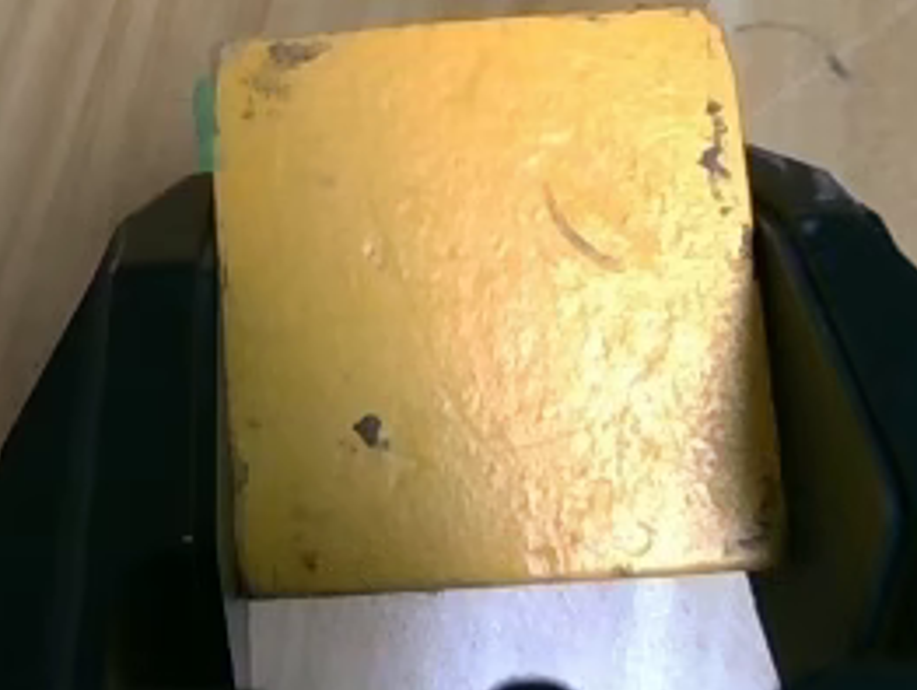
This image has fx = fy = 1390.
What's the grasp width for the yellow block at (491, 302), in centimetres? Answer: 4.1 centimetres.
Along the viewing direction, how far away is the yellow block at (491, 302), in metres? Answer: 0.110 metres.
